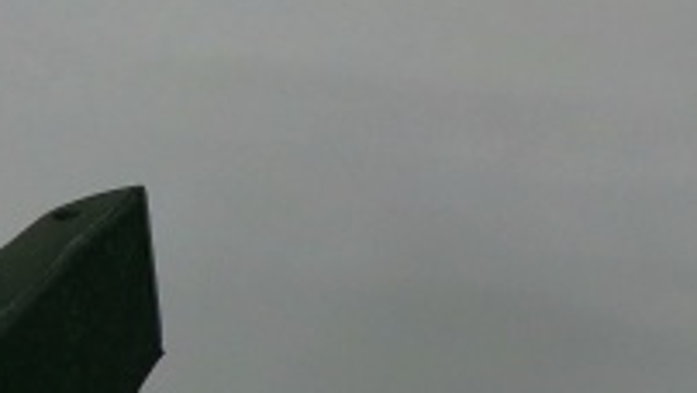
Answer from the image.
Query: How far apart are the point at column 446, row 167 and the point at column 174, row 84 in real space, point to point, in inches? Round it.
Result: 3 in
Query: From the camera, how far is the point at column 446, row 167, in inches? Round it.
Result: 8 in
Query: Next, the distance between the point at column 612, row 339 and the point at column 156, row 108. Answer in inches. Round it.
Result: 5 in
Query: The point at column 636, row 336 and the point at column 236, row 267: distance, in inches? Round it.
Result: 4 in
